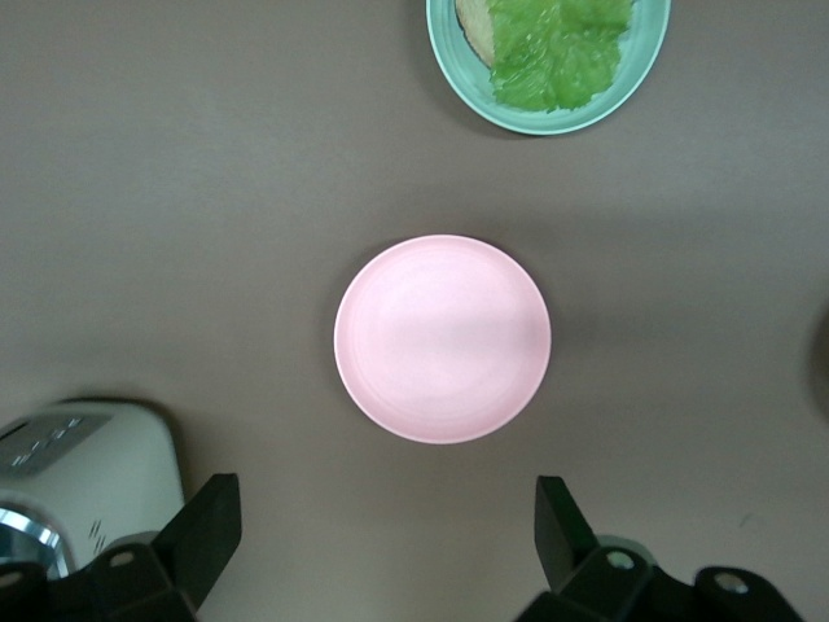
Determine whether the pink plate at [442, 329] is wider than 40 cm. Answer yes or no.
no
